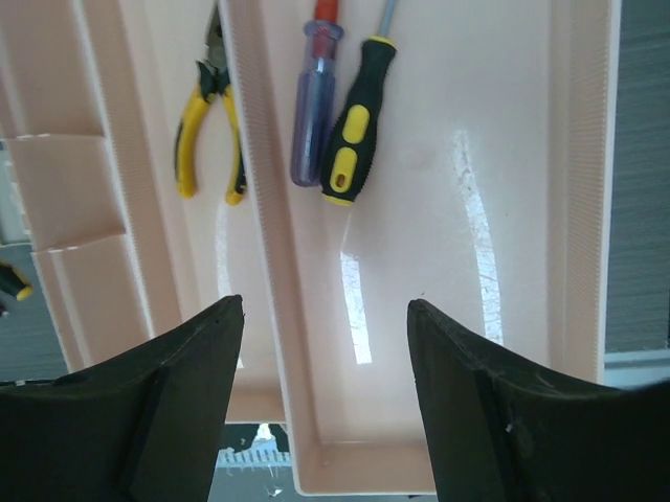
Q1. Of the two, the spot at pixel (379, 268) and the purple screwdriver near (314, 105), which is closest to the camera?
A1. The purple screwdriver near (314, 105)

Q2. Need the farther of the spot at pixel (289, 168) and the black-and-yellow screwdriver near (351, 131) from the camera.
A2. The spot at pixel (289, 168)

Q3. Along the viewing direction, how far away is the spot at pixel (404, 248) (meters)?
A3. 0.237 m

Q4. Report the depth value at the spot at pixel (544, 33). In meters, please.
A4. 0.200 m

Q5. I'd like the distance from the camera to the spot at pixel (296, 372). In meters, please.
A5. 0.242 m

Q6. what is distance of the spot at pixel (449, 45) to the camera
In meters, please.
A6. 0.206 m

Q7. What depth does the camera see the spot at pixel (199, 412) at (meters)?
A7. 0.103 m

Q8. How far is the purple screwdriver near (314, 105) located from the black-and-yellow screwdriver near (351, 131) (meters)?
A8. 0.025 m

